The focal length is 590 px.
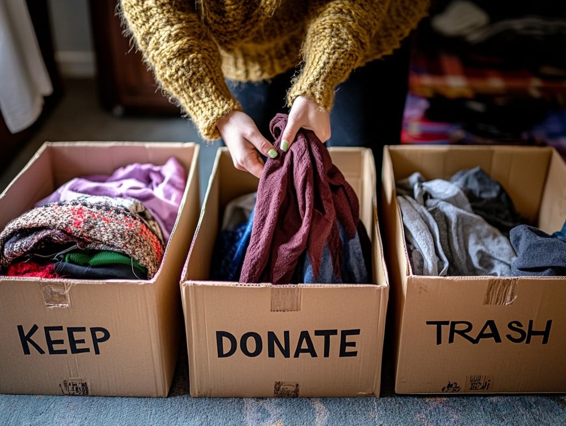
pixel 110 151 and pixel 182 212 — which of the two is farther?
pixel 110 151

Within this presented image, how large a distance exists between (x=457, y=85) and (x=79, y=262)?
1.74 meters

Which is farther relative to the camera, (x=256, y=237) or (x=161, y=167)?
(x=161, y=167)

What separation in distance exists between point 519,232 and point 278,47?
621mm

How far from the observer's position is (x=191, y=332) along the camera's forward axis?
1045mm

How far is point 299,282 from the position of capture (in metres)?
1.08

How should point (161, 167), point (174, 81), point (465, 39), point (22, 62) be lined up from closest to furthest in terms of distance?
1. point (174, 81)
2. point (161, 167)
3. point (22, 62)
4. point (465, 39)

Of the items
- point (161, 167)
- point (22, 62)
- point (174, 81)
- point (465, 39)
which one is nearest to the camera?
point (174, 81)

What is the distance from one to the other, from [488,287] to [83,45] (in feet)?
6.82

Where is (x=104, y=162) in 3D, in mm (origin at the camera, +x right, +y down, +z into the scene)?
(-435, -124, 1433)

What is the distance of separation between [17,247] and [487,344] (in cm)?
88

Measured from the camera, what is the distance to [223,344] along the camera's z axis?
1057mm

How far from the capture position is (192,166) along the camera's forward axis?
133cm

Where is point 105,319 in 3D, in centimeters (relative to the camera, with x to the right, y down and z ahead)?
(-31, 19, 103)

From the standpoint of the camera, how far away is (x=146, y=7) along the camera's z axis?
1.00 meters

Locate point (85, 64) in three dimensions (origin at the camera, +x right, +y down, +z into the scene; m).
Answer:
(-0.85, -0.64, 2.54)

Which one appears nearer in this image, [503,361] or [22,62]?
[503,361]

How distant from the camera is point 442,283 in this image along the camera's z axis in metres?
1.01

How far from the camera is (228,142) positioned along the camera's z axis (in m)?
1.06

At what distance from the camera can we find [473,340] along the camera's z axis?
42.2 inches

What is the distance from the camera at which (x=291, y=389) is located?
3.65 feet

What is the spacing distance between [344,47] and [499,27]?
1.75 meters

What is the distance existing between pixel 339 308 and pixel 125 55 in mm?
1491
